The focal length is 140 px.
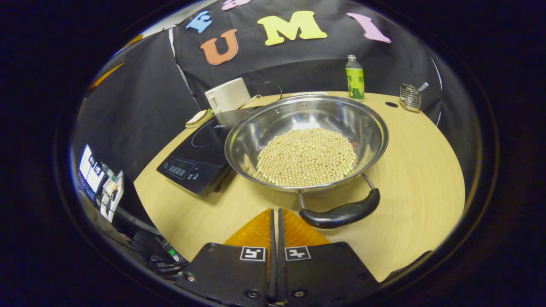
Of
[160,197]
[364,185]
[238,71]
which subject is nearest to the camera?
[364,185]

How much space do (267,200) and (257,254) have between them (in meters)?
0.143

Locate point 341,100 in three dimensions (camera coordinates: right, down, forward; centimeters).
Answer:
(14.9, -14.2, 25.2)

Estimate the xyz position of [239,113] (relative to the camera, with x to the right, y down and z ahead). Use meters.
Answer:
(-0.113, -0.165, 0.420)

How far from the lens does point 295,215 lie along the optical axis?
122mm

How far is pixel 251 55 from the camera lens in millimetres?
591

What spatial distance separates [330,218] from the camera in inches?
4.30

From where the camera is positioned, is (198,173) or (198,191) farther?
(198,173)

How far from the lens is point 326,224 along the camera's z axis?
0.354ft

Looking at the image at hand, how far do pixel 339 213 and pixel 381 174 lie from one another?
0.450 feet

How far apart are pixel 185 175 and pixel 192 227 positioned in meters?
0.116

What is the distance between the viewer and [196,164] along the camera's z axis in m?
0.248

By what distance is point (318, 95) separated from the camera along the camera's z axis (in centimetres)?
28.3

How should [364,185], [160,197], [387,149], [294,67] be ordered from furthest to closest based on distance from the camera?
1. [294,67]
2. [160,197]
3. [387,149]
4. [364,185]

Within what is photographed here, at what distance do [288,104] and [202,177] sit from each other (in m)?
0.260

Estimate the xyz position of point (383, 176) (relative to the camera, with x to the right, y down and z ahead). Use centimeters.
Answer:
(18.2, 3.5, 17.1)

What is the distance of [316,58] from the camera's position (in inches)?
20.09

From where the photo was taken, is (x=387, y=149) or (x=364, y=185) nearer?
(x=364, y=185)

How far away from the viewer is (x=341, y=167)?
207mm

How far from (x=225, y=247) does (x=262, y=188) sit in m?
0.160

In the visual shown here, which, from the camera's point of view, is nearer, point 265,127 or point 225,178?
point 225,178

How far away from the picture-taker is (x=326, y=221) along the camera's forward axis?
0.357 feet

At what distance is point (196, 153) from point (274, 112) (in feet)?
0.702
